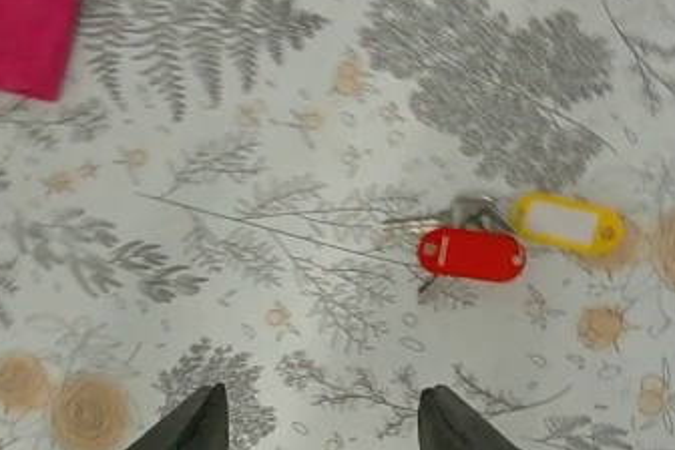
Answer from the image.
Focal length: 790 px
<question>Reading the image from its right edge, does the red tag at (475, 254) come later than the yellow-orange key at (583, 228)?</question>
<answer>Yes.</answer>
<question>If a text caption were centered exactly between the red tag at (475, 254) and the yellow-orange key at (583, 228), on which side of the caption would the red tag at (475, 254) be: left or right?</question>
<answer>Left.</answer>
